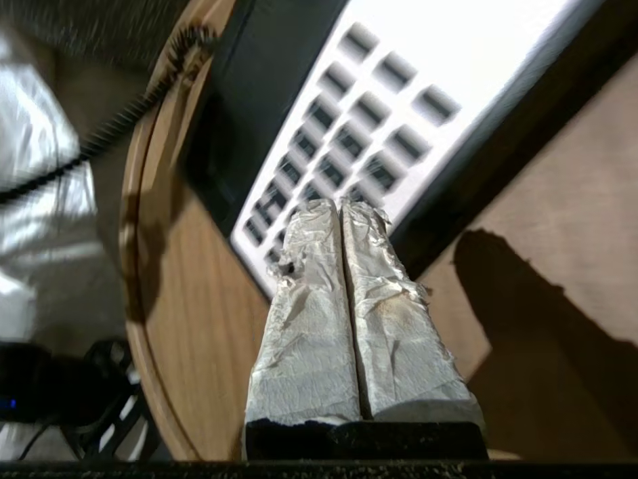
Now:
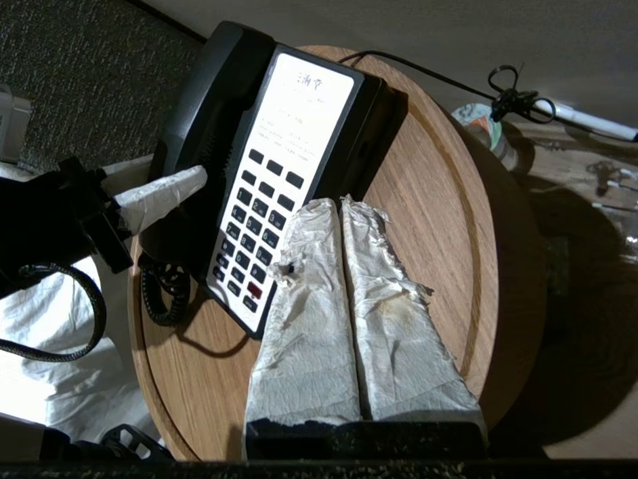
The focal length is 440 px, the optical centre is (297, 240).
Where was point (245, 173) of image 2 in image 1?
[332, 69]
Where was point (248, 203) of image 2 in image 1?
[329, 129]
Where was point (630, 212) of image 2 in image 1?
out of view
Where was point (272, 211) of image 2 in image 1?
[377, 155]
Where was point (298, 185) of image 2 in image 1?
[449, 117]
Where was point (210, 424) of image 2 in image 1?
[214, 415]
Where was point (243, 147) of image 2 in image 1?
[337, 17]
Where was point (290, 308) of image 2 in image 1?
on the gripper
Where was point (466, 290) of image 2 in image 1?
out of view
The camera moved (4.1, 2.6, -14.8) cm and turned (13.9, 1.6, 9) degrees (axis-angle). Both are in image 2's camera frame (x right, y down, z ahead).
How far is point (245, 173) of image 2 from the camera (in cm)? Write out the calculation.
Match in image 1: (332, 69)
Lens distortion: small
Corrected for the turn = (332, 69) rotated by (-13.9, -1.6, -9) degrees = (300, 181)
Shift in x = 300 - 245 = 55 px
Pixels from centre = 300 - 297 = 3 px
Depth = (focal length × move right - pixels from centre × move ahead) / shift = (440 × 4.1 - 3 × (-14.8)) / 55 = (1804 - (-44.4)) / 55 = 1848.4 / 55 = 33.6 cm
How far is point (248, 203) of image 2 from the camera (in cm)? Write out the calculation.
Match in image 1: (329, 129)
Lens distortion: small
Corrected for the turn = (329, 129) rotated by (-13.9, -1.6, -9) degrees = (307, 235)
Shift in x = 307 - 248 = 59 px
Pixels from centre = 307 - 297 = 10 px
Depth = (focal length × move right - pixels from centre × move ahead) / shift = (440 × 4.1 - 10 × (-14.8)) / 59 = (1804 - (-148)) / 59 = 1952 / 59 = 33.1 cm
